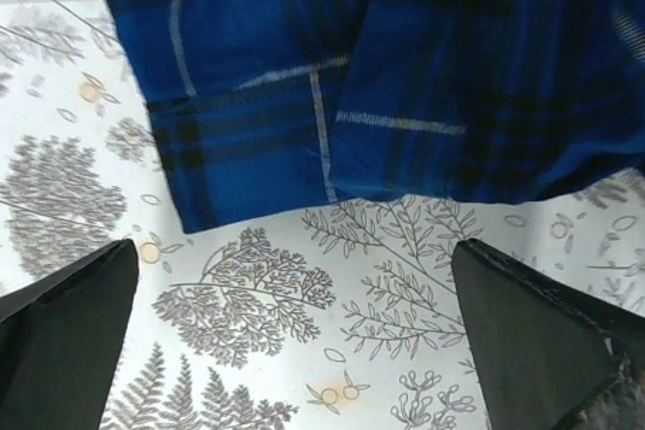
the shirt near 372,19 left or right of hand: right
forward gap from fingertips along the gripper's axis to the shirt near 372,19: 3.3 inches
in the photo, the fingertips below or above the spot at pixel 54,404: above
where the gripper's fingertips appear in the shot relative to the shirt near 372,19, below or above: below
